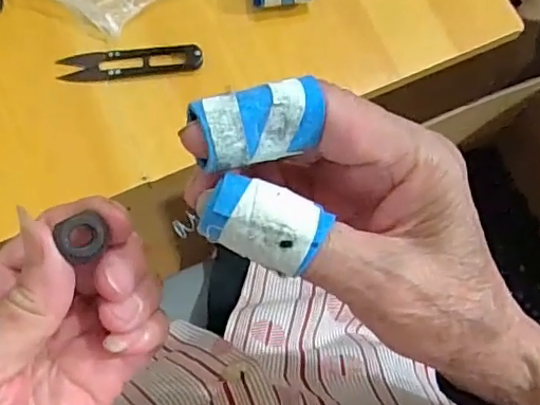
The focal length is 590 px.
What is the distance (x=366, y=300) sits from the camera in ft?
0.60

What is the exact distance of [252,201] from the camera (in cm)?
17.9

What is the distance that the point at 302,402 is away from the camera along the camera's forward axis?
280 millimetres

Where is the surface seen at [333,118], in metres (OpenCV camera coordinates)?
(0.018, -0.025, 0.180)

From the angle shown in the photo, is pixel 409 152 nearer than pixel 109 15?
Yes

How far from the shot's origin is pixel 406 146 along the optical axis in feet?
0.60

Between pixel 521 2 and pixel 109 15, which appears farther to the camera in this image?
pixel 521 2

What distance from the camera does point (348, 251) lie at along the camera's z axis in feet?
0.60

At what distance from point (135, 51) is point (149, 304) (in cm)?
26.4

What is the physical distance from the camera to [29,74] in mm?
416

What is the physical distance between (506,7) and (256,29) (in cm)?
18.2

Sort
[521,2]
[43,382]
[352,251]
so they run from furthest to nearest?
[521,2], [43,382], [352,251]

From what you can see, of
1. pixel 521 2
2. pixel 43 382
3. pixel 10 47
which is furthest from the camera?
pixel 521 2

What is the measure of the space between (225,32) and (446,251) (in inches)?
11.77

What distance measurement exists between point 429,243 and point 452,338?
0.107 feet

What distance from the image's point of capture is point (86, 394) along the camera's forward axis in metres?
0.21

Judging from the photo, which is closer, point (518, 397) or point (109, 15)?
point (518, 397)

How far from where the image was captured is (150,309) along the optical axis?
0.695 feet

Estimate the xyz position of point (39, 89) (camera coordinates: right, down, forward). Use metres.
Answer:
(-0.166, -0.081, 0.412)

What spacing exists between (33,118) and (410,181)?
309 mm

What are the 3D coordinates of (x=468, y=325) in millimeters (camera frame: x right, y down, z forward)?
(62, 39, 194)

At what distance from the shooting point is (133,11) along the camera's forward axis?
43.1cm

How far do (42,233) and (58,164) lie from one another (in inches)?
9.02
